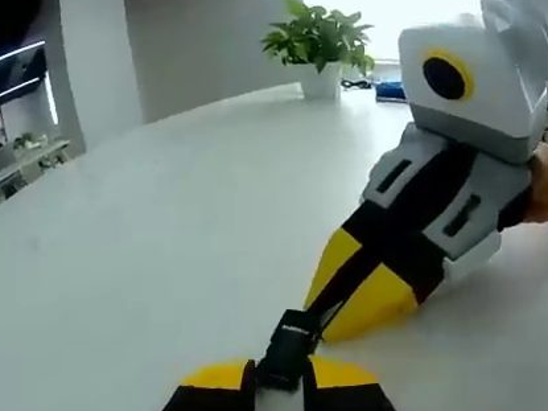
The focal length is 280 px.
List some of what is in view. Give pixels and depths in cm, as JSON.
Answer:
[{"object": "wide white table", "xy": [101, 282], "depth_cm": 20.2}, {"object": "potted plant", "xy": [321, 40], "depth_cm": 74.3}, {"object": "black plastic buckle", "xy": [292, 345], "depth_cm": 12.3}]

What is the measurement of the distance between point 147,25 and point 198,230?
3.367 m

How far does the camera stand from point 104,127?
2.178m

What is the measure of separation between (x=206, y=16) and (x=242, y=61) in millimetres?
639

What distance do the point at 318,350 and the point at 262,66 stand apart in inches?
99.90

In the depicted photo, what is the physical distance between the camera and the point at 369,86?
1.151 m

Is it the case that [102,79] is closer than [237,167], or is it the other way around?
[237,167]

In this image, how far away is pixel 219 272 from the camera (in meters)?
0.199

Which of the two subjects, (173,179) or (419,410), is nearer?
(419,410)

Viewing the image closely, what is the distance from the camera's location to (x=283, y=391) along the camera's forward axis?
0.372 feet

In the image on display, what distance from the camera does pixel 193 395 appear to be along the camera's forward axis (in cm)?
7.2

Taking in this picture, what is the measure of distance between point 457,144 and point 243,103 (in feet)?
3.178

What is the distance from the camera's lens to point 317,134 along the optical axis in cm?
49.5

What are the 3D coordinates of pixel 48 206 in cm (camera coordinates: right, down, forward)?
(-43.0, -0.8, 40.5)

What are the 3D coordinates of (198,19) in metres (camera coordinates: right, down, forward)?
(-0.733, -1.871, 2.261)

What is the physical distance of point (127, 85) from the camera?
2243 millimetres

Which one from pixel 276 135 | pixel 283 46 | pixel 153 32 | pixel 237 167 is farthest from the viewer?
pixel 153 32

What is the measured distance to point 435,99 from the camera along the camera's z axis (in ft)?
0.400
